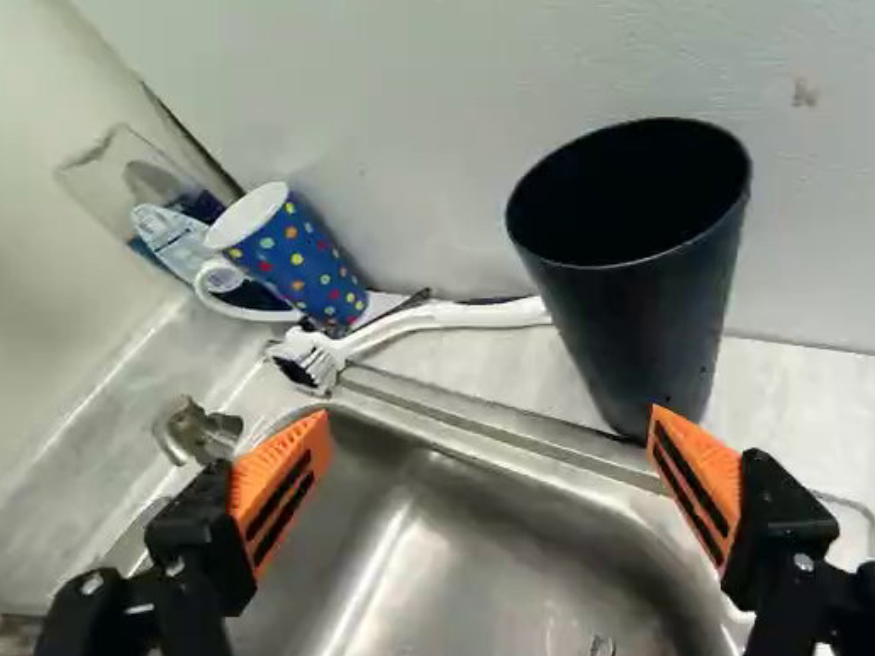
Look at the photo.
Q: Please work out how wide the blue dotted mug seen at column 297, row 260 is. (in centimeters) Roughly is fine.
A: Roughly 8 centimeters.
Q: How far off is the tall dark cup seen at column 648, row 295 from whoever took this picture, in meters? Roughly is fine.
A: The camera is 0.14 meters from the tall dark cup seen at column 648, row 295.
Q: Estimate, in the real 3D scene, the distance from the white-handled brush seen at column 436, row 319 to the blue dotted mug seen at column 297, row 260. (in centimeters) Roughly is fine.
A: I get 14 centimeters.
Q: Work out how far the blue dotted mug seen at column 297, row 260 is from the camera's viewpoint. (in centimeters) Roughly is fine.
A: Somewhere near 37 centimeters.
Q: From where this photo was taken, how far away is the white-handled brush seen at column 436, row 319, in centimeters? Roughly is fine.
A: Estimated at 37 centimeters.
